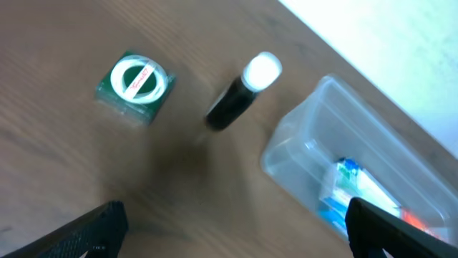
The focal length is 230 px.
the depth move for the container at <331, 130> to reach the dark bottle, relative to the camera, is closer
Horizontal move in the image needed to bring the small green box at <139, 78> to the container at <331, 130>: right.
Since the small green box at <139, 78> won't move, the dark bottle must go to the left in the image to meet it.
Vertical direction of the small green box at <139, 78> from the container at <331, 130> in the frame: up
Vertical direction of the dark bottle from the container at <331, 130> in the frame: up
